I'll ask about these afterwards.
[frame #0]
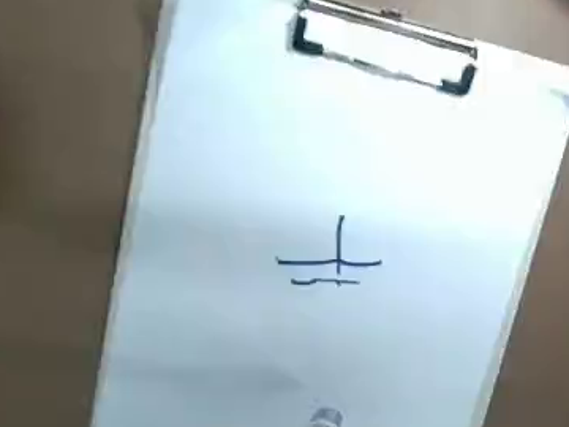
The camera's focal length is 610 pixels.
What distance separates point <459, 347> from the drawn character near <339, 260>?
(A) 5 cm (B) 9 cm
B
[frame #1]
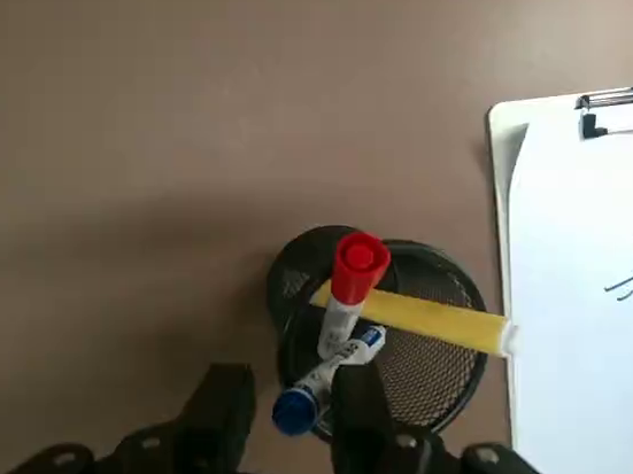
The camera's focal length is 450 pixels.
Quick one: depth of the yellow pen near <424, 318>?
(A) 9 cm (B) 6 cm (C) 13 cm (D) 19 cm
D
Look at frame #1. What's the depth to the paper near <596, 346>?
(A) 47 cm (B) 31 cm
B
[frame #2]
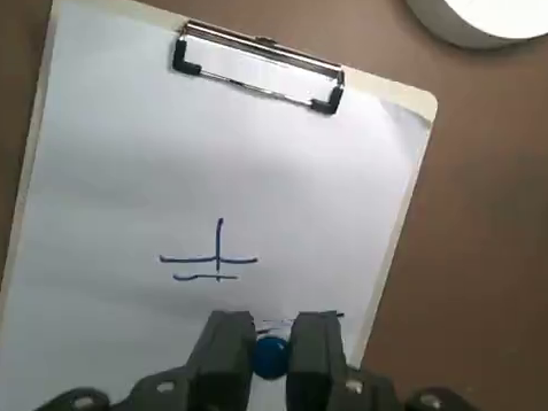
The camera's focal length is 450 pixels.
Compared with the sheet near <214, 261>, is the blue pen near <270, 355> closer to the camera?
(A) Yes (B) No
A
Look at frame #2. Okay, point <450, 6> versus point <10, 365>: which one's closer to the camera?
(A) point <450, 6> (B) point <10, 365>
A
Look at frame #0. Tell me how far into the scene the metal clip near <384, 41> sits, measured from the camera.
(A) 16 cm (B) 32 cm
B
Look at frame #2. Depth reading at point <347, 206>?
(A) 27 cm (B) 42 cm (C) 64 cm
A
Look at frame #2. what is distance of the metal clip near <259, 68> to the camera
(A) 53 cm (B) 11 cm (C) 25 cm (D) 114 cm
C
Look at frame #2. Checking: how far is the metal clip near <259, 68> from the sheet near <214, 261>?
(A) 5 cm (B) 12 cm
B
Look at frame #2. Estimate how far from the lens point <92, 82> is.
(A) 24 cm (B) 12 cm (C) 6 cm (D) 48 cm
A
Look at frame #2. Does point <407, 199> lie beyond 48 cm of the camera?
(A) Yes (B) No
B
